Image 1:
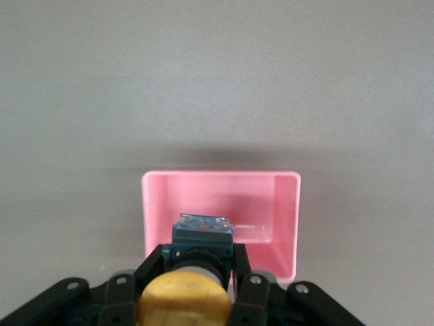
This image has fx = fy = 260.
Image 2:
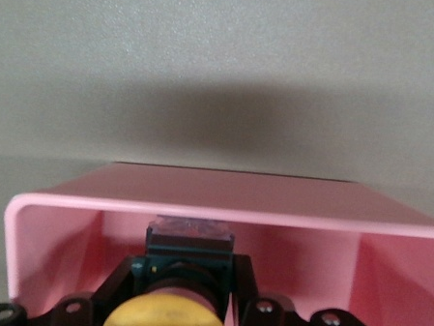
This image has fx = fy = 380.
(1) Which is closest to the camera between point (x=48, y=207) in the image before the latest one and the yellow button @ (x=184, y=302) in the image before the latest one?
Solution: yellow button @ (x=184, y=302) in the image before the latest one
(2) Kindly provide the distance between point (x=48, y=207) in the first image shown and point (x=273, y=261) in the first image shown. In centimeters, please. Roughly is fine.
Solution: 27
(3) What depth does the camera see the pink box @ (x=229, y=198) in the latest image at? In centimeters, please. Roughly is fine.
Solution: 13
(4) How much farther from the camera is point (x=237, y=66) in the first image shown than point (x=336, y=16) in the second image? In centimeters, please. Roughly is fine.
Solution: 13
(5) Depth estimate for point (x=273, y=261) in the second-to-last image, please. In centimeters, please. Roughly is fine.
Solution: 28
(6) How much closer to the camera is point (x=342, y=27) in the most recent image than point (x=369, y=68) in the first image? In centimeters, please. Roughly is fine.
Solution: 13
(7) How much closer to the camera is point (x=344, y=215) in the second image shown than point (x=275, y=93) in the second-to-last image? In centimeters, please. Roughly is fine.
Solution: 18
